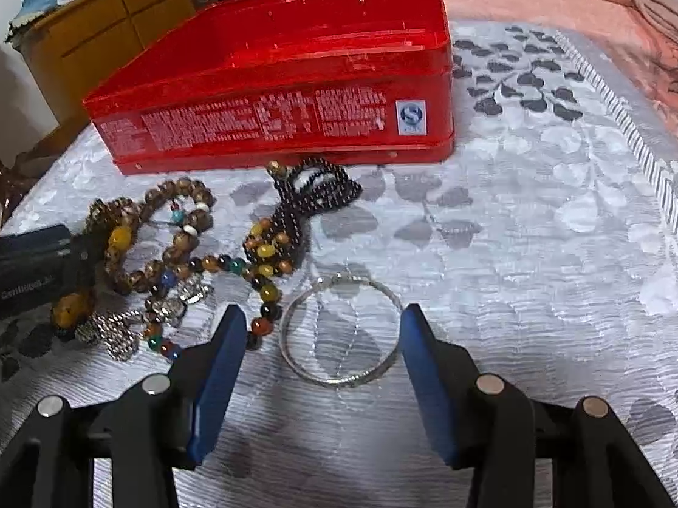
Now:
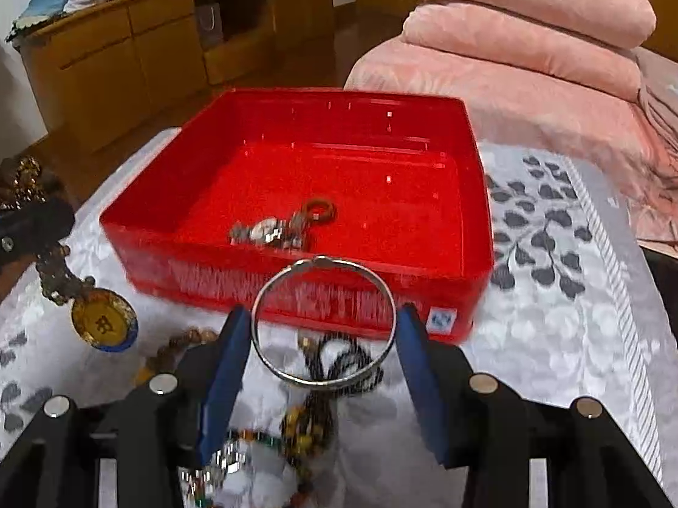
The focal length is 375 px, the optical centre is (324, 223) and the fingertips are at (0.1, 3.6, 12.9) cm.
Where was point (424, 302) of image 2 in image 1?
[388, 97]
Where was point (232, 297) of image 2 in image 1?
[203, 140]
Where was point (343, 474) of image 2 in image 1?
[315, 290]
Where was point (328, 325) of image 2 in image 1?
[297, 144]
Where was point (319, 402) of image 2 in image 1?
[286, 213]
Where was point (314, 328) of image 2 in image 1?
[286, 158]
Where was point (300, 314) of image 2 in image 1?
[267, 137]
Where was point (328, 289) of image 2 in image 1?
[288, 97]
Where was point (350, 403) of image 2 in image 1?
[325, 219]
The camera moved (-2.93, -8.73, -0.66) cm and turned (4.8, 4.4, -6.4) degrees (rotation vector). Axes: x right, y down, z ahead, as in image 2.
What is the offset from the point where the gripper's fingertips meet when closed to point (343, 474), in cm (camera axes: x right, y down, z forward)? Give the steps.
In image 1: (315, 290)
Lens distortion: too large to triangulate
Depth ~ 16.0 cm
Right of the camera ~ 1.0 cm
Down from the camera ~ 12.8 cm
Offset = (right, down, depth) - fingertips = (1.0, 12.8, 16.0) - (0.1, 3.6, 12.9) = (0.9, 9.2, 3.1) cm
Between the fingers? no
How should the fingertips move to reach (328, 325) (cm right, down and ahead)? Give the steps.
In image 1: (297, 144)
Lens distortion: small
Without the rotation = (297, 144) rotated by (-4.8, -4.4, 6.4) degrees = (276, 172)
Shift in y = 172 - 325 = -153 px
Pixels from centre = 172 - 223 = -51 px
Depth = (focal length * move down - pixels from centre * move ahead) / shift = (375 * (-8.73) - (-51) * (-0.66)) / (-153) = (-3273.75 - 33.66) / (-153) = -3307.41 / (-153) = 21.6 cm
Right of the camera = (x - centre x) * depth / focal length = (328 - 324) * 21.6 / 375 = 0.2 cm
Down from the camera = (y - centre y) * depth / focal length = (325 - 223) * 21.6 / 375 = 5.9 cm
Offset = (right, down, depth) - fingertips = (0.2, 5.9, 21.6) - (0.1, 3.6, 12.9) = (0.1, 2.3, 8.7) cm
Between the fingers? no
